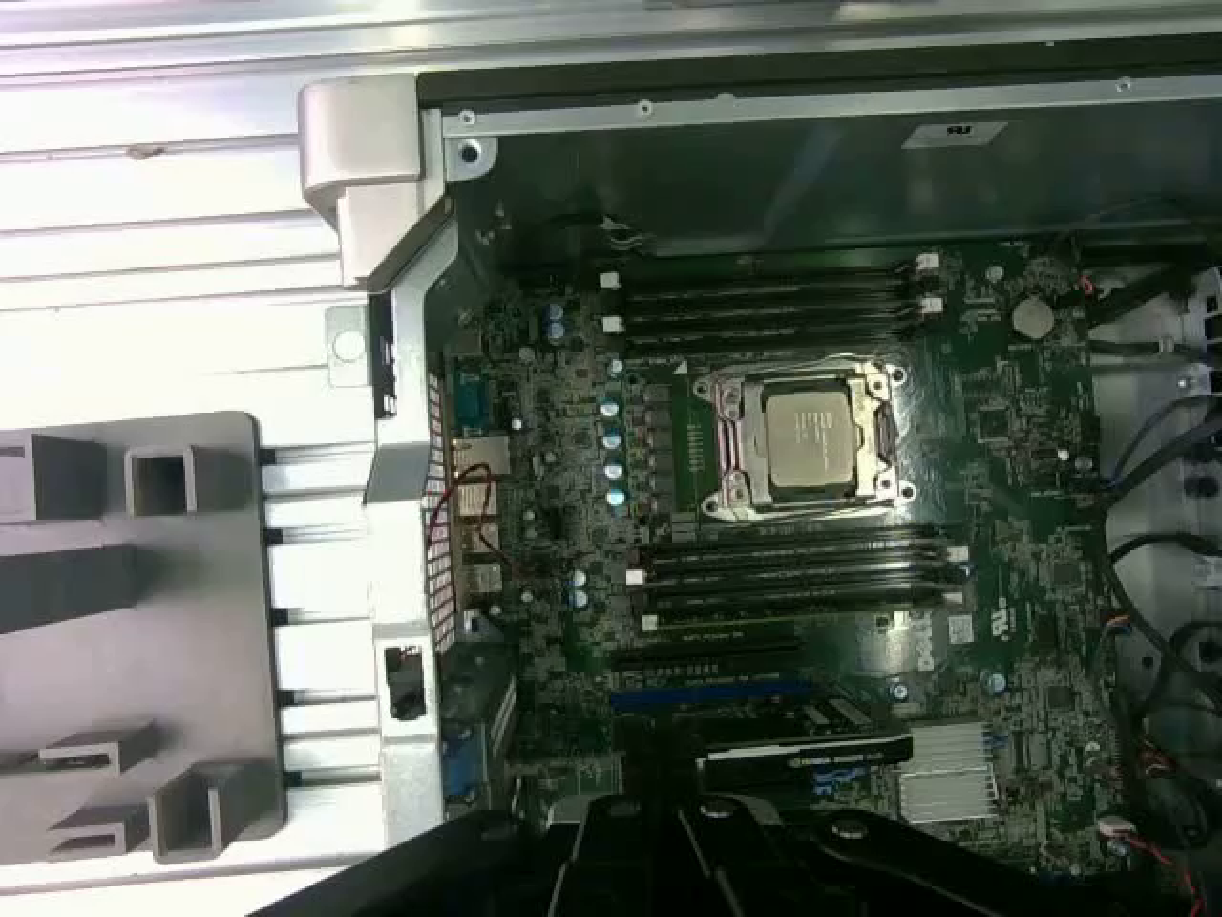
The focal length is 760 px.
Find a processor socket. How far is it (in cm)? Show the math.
Position in the image: (804, 428)
Edge pixels: (718, 444), (893, 433)
Span in pixels = sqrt((893 - 718)^2 + (444 - 433)^2) = 175 px
Real span: about 8.3 cm
Distance = focal length * real span / span in pixels = 760 * 8.3 / 175 = 36.0 cm
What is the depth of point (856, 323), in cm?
36.0
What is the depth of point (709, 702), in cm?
33.7
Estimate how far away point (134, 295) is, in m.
0.38
